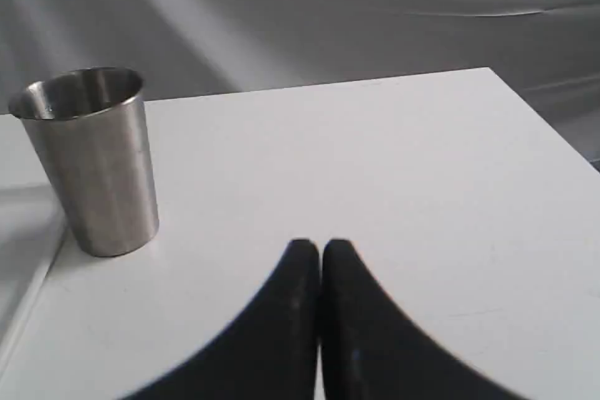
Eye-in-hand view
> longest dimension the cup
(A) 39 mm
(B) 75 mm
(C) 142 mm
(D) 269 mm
C
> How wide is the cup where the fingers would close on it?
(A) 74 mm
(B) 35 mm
A
